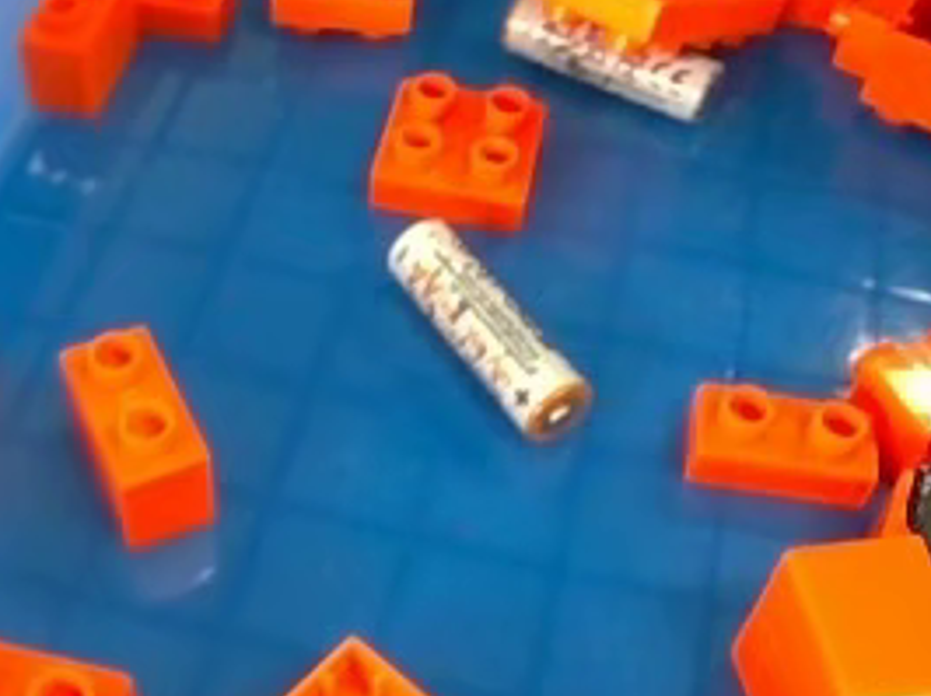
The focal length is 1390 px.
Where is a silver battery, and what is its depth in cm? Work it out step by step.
Pixel: (495, 337)
Edge pixels: (401, 234), (569, 426)
Size in the image = √((569 − 401)² + (426 − 234)²) = 255 px
Real size ≈ 4.7 cm
Distance = focal length × real size ÷ size in the image = 1390 × 4.7 ÷ 255 = 25.6 cm
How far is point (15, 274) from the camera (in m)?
0.265
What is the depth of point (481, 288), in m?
0.246
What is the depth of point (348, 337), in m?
0.256
